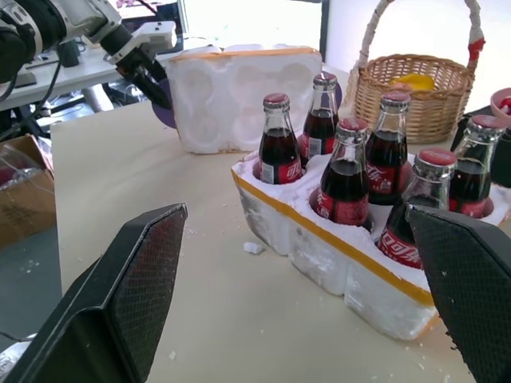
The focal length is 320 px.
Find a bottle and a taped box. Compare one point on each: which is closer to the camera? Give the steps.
Bottle: at (386, 148), depth ≈ 31.6 cm
Taped box: at (338, 255), depth ≈ 28.7 cm
Depths: 28.7 < 31.6
Closer to the camera: taped box
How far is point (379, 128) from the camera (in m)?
0.314
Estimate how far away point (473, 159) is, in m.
0.273
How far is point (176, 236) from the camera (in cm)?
9.3
